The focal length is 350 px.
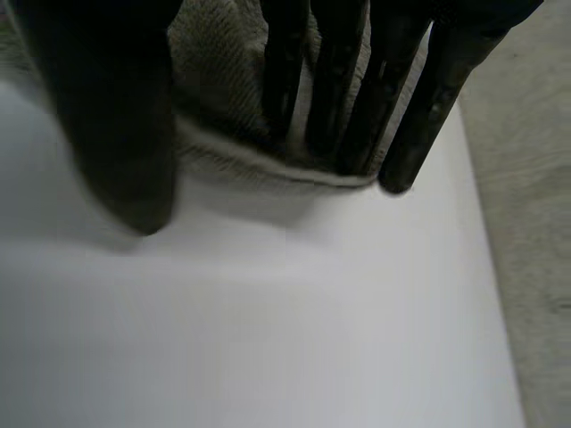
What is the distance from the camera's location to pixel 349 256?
231 mm

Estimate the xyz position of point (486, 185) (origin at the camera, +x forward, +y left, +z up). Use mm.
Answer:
(590, -345, 44)

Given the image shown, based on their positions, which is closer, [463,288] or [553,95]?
[463,288]

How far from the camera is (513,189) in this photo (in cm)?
56.1

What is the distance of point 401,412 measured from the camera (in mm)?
235

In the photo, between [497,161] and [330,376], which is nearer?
[330,376]

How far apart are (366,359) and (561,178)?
0.495 metres

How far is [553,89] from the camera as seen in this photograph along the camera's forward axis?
1.814ft

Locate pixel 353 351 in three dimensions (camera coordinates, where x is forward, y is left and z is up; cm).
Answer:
(21.1, -4.3, -8.5)

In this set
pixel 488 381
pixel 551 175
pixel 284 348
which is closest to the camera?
pixel 284 348

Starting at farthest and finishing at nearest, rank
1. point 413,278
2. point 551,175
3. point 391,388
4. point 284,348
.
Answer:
1. point 551,175
2. point 413,278
3. point 391,388
4. point 284,348

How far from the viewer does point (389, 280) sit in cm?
26.5

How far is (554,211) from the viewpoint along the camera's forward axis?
0.518 meters

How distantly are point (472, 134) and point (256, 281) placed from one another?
597 millimetres

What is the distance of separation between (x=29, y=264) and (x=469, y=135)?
2.223 ft

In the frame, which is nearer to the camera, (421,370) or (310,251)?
(310,251)

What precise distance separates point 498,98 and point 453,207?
28.5cm

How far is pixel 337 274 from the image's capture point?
218mm

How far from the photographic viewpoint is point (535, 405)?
1.595 feet

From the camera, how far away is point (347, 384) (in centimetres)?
20.1

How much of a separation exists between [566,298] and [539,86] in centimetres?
33.5

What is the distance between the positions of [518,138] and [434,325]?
424 millimetres

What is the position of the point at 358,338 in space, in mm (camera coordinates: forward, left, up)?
(218, -47, -79)
